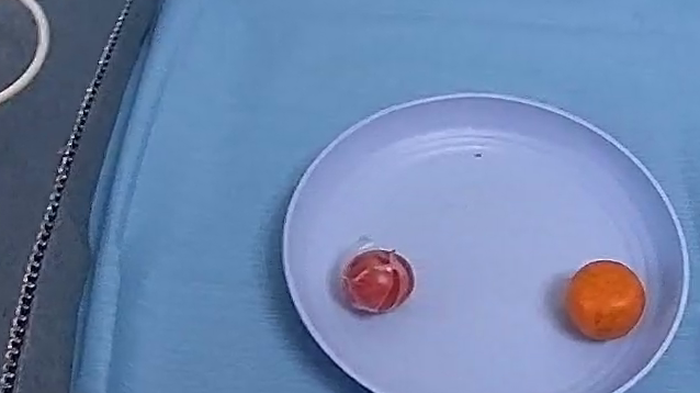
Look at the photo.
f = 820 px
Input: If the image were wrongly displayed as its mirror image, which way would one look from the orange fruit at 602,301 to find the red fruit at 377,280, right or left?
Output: right
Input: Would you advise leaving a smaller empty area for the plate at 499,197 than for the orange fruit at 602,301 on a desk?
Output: no
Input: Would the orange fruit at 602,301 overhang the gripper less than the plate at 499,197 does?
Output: yes
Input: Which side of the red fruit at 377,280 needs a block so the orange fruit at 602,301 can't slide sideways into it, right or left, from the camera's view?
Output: right
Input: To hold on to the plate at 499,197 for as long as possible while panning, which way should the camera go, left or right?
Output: right
